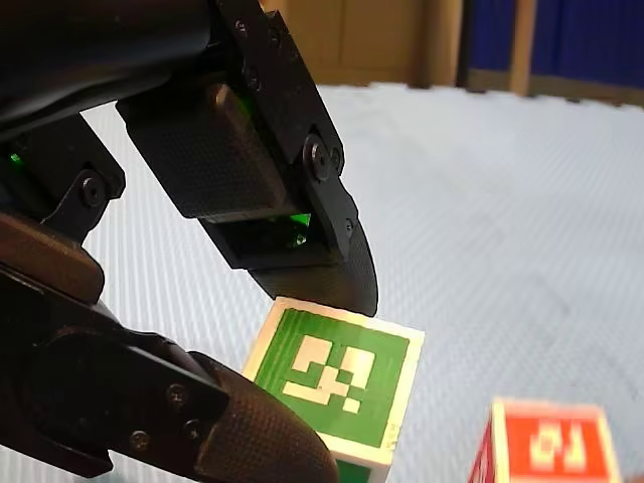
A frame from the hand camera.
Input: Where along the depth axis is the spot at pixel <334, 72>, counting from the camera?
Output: 233.8 cm
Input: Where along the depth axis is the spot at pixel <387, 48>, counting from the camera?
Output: 230.5 cm
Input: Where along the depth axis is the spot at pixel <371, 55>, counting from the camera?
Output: 231.5 cm
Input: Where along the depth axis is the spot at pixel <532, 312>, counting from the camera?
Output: 27.9 cm
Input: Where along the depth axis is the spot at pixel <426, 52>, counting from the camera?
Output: 233.0 cm
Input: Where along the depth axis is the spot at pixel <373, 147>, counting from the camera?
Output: 42.4 cm
